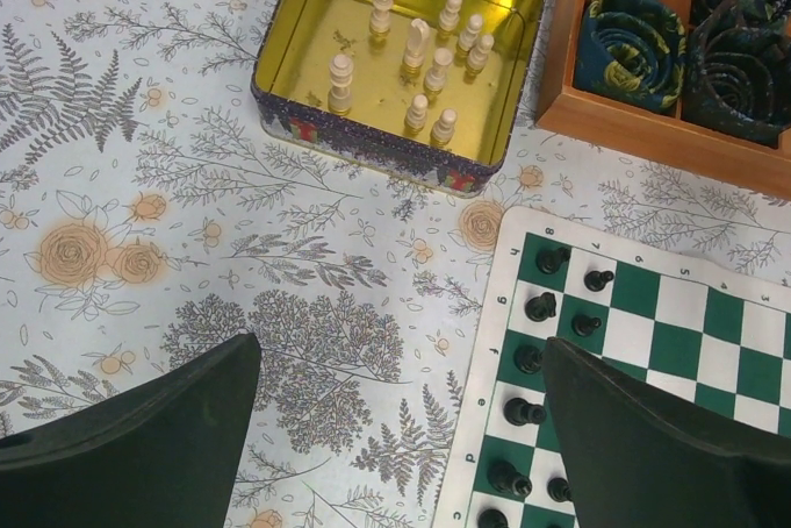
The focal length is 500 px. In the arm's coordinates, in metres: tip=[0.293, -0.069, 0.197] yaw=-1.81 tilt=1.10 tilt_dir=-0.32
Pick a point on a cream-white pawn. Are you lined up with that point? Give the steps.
Cream-white pawn: pixel (340, 64)
Spot straight below the gripper: (363, 374)
Error right in the picture ~ -0.023 m
Error up in the picture ~ 0.195 m
Picture right, in the arm's axes = (cos(yaw), sin(yaw)) = (cos(-1.81), sin(-1.81)) = (-0.237, -0.972)
Picture up, in the arm's axes = (-sin(yaw), cos(yaw)) = (0.972, -0.237)
Move = error right * picture right + error up * picture up = -0.023 * (-0.237, -0.972) + 0.195 * (0.972, -0.237) = (0.195, -0.024) m
Goal = tip + move = (0.293, -0.069) + (0.195, -0.024) = (0.488, -0.093) m
Distance to move = sqrt(0.195**2 + (-0.024)**2) = 0.196 m
Lined up (within 0.02 m)? 0.196 >= 0.02, so no
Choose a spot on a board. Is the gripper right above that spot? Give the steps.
Board: pixel (706, 332)
Spot straight below the gripper: (363, 374)
Error right in the picture ~ 0.258 m
Error up in the picture ~ 0.033 m
Picture right, in the arm's axes = (cos(yaw), sin(yaw)) = (cos(-1.81), sin(-1.81)) = (-0.237, -0.972)
Picture up, in the arm's axes = (-sin(yaw), cos(yaw)) = (0.972, -0.237)
Move = error right * picture right + error up * picture up = 0.258 * (-0.237, -0.972) + 0.033 * (0.972, -0.237) = (-0.029, -0.259) m
Goal = tip + move = (0.293, -0.069) + (-0.029, -0.259) = (0.264, -0.328) m
Distance to move = sqrt((-0.029)**2 + (-0.259)**2) = 0.261 m
Lined up (within 0.02 m)? 0.261 >= 0.02, so no
